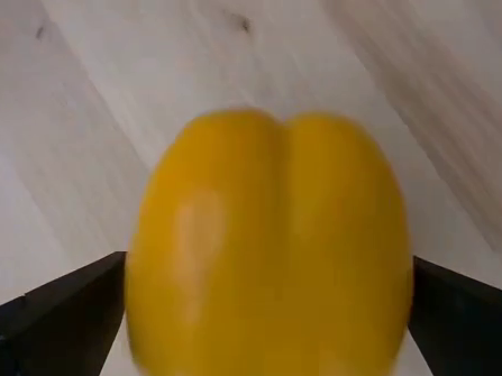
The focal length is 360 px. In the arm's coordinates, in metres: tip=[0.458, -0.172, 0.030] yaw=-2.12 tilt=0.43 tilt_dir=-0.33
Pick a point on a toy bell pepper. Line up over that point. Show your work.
Toy bell pepper: pixel (268, 253)
Where the gripper would land: (265, 269)
Gap right in the image ≈ 0.002 m
Gap up in the image ≈ 0.007 m
Image right, in the arm's axes = (cos(yaw), sin(yaw)) = (cos(-2.12), sin(-2.12)) = (-0.522, -0.853)
Image up, in the arm's axes = (-sin(yaw), cos(yaw)) = (0.853, -0.522)
Move = gap right · image right + gap up · image up = 0.002 · (-0.522, -0.853) + 0.007 · (0.853, -0.522) = (0.005, -0.005) m
Target = tip + move = (0.458, -0.172) + (0.005, -0.005) = (0.463, -0.177) m
Length of the move = √(0.005² + (-0.005)²) = 0.007 m
Lined up before the move (within 0.02 m)? 0.007 < 0.02, so yes
